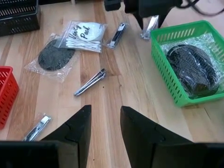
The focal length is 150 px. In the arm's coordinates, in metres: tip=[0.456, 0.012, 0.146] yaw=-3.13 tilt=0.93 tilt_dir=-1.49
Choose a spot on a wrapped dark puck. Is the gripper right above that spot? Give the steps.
Wrapped dark puck: pixel (192, 60)
Going straight down, the gripper lands at: (107, 149)
Offset right in the image ≈ 0.152 m
Offset up in the image ≈ 0.129 m
Image right, in the arm's axes = (cos(yaw), sin(yaw)) = (cos(-3.13), sin(-3.13)) = (-1.000, -0.012)
Image up, in the arm's axes = (-sin(yaw), cos(yaw)) = (0.012, -1.000)
Move = offset right × image right + offset up × image up = 0.152 × (-1.000, -0.012) + 0.129 × (0.012, -1.000) = (-0.150, -0.131) m
New position = tip + move = (0.456, 0.012) + (-0.150, -0.131) = (0.306, -0.119) m
Distance to move = √((-0.150)² + (-0.131)²) = 0.199 m
Lined up (within 0.02 m)? 0.199 ≥ 0.02, so no
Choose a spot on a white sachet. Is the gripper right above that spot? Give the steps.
White sachet: pixel (81, 32)
Going straight down, the gripper lands at: (107, 149)
Offset right in the image ≈ -0.045 m
Offset up in the image ≈ 0.248 m
Image right, in the arm's axes = (cos(yaw), sin(yaw)) = (cos(-3.13), sin(-3.13)) = (-1.000, -0.012)
Image up, in the arm's axes = (-sin(yaw), cos(yaw)) = (0.012, -1.000)
Move = offset right × image right + offset up × image up = -0.045 × (-1.000, -0.012) + 0.248 × (0.012, -1.000) = (0.048, -0.247) m
New position = tip + move = (0.456, 0.012) + (0.048, -0.247) = (0.504, -0.235) m
Distance to move = √(0.048² + (-0.247)²) = 0.252 m
Lined up (within 0.02 m)? 0.252 ≥ 0.02, so no
